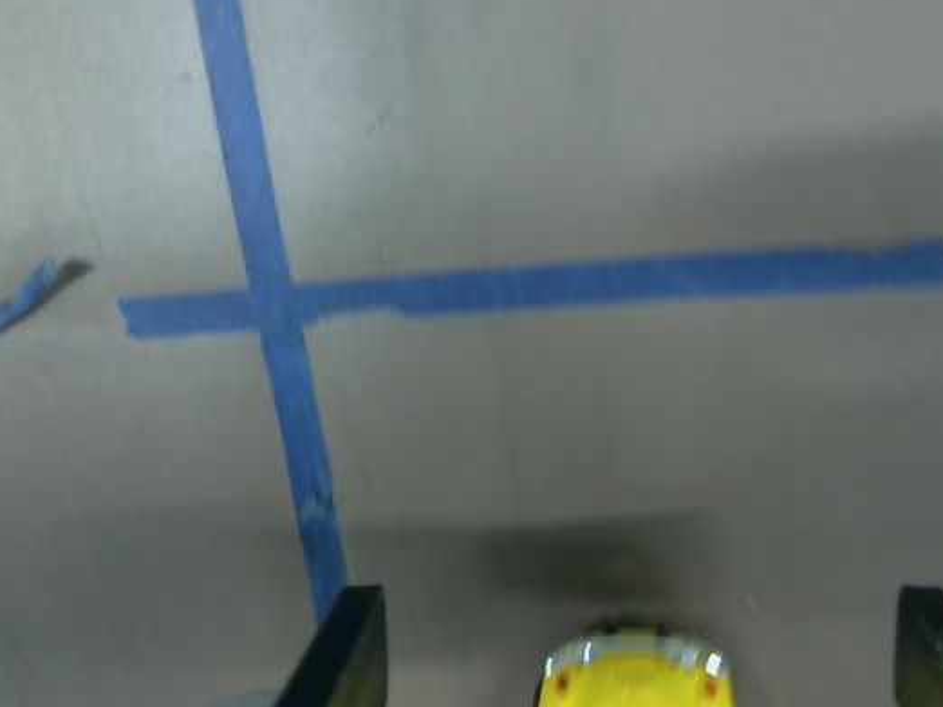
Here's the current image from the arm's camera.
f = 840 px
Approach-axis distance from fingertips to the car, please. About 19 millimetres, forward only.
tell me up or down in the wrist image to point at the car In the picture, down.
